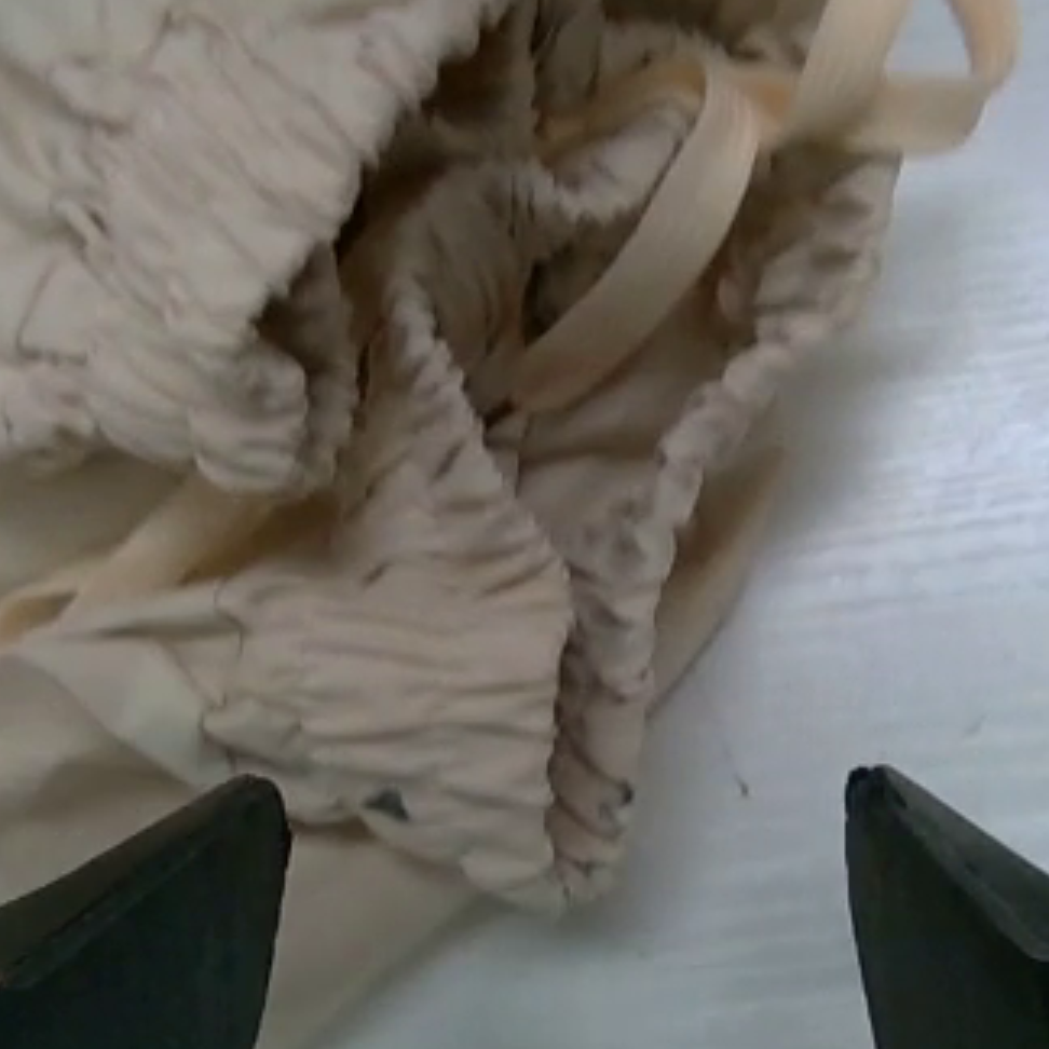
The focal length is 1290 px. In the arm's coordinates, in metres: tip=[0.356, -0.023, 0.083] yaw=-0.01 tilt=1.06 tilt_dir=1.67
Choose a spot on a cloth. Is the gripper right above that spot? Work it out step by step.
Cloth: at (14, 241)
Where the gripper would land: (614, 811)
Offset right in the image ≈ -0.071 m
Offset up in the image ≈ 0.074 m
Image right, in the arm's axes = (cos(yaw), sin(yaw)) = (cos(-0.01), sin(-0.01)) = (1.000, -0.010)
Image up, in the arm's axes = (-sin(yaw), cos(yaw)) = (0.010, 1.000)
Move = offset right * image right + offset up * image up = -0.071 * (1.000, -0.010) + 0.074 * (0.010, 1.000) = (-0.070, 0.075) m
Target = tip + move = (0.356, -0.023) + (-0.070, 0.075) = (0.286, 0.052) m
Distance to move = sqrt((-0.070)^2 + 0.075^2) = 0.103 m
Lined up (within 0.02 m)? 0.103 >= 0.02, so no
